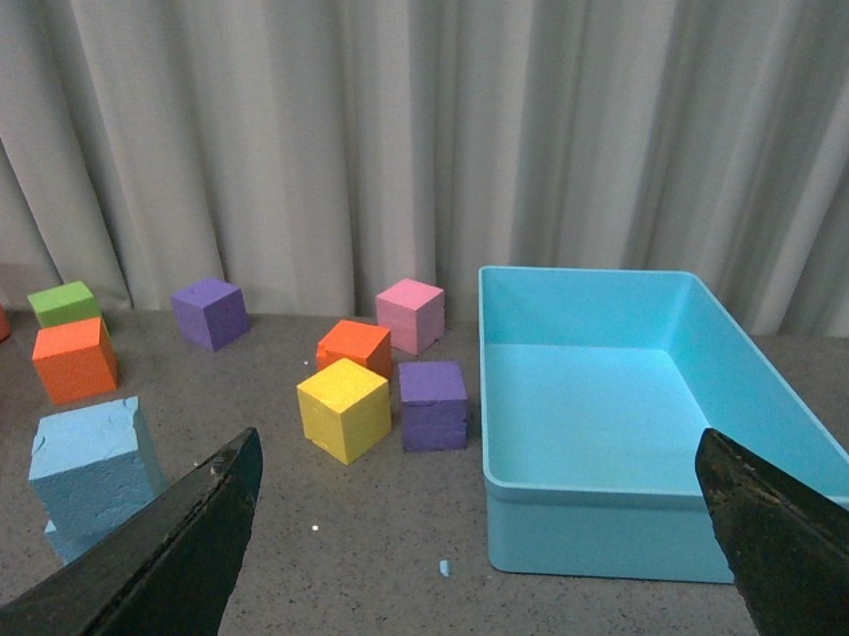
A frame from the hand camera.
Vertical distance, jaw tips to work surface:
27.7 cm.
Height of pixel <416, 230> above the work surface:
12.4 cm.
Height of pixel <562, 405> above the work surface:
0.0 cm.
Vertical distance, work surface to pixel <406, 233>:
11.9 cm.
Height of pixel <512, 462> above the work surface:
0.0 cm.
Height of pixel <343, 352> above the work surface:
6.3 cm.
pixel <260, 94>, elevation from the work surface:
28.1 cm.
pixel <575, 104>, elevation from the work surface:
26.4 cm.
